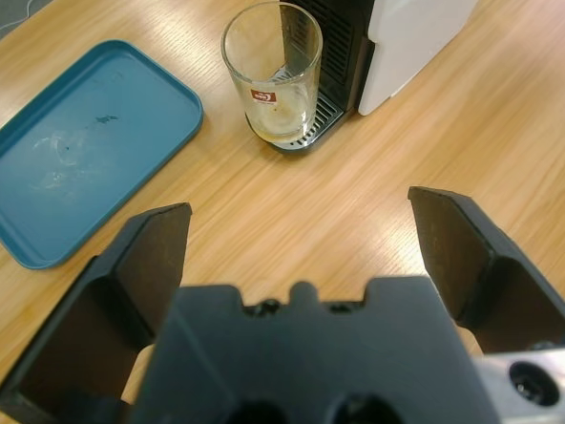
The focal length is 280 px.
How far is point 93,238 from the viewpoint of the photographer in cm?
28.8

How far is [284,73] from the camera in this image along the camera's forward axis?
0.29 m

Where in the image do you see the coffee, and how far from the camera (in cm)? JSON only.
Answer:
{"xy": [276, 124], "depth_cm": 24.6}

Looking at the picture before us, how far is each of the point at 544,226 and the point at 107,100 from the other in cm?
47.7

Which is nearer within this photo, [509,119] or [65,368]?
[65,368]

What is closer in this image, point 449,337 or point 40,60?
point 449,337

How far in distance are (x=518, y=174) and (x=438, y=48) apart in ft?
0.52

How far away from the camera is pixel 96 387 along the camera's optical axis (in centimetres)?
6.8

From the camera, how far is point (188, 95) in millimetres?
322

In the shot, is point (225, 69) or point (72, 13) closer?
point (225, 69)

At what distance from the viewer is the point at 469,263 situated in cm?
7.8

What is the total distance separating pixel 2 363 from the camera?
25.9 centimetres

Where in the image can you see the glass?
[272,68]

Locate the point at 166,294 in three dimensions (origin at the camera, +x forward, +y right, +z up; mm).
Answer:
(95, -39, -28)

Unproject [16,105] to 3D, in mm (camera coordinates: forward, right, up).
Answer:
(341, -309, 124)

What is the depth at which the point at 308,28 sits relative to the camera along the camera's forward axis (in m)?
0.21

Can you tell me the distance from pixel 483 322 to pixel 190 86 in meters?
0.35

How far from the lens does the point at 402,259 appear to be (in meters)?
0.26

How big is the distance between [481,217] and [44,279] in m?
0.36
